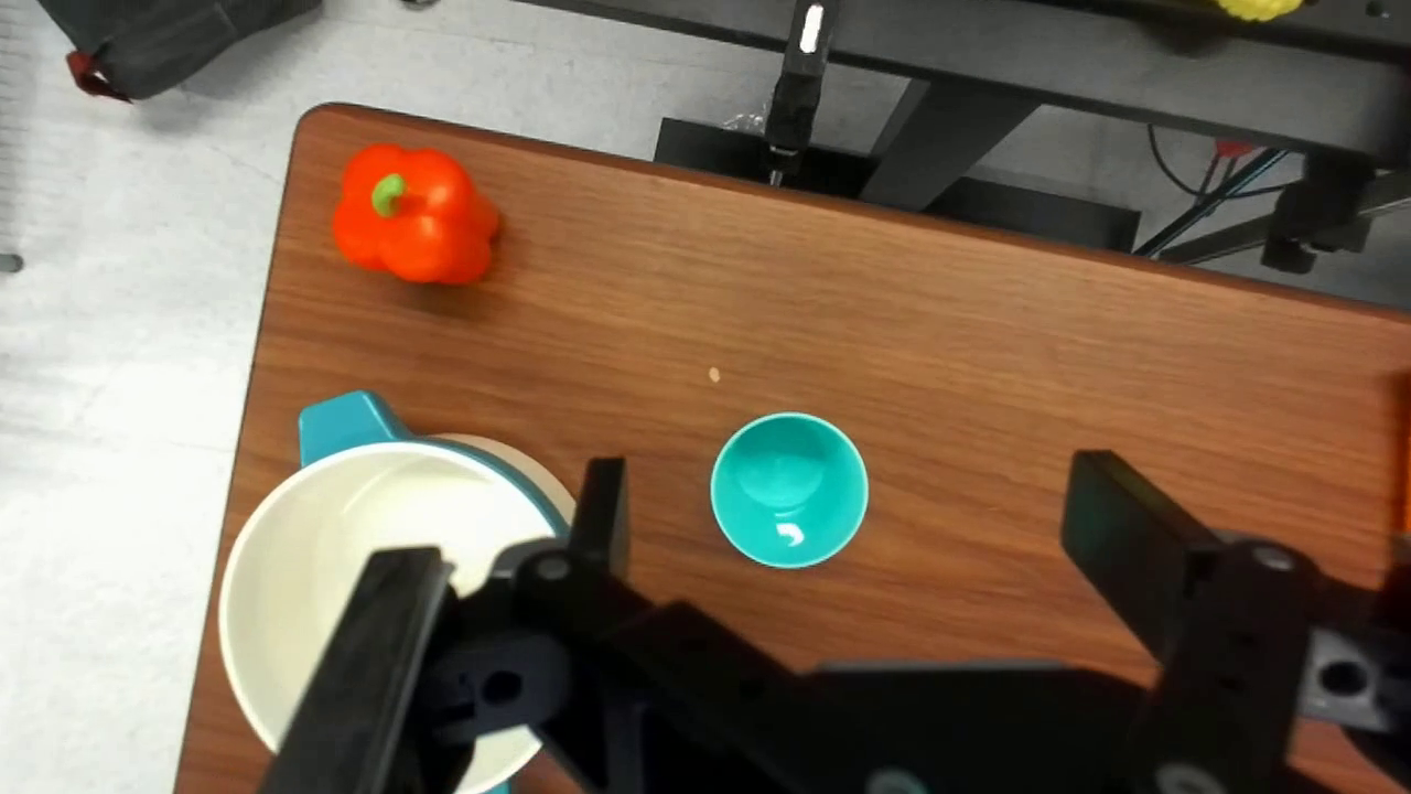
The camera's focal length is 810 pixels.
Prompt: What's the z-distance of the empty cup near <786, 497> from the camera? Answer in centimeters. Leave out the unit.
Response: 32.0

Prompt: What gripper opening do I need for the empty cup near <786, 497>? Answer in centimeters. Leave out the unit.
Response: 5.8

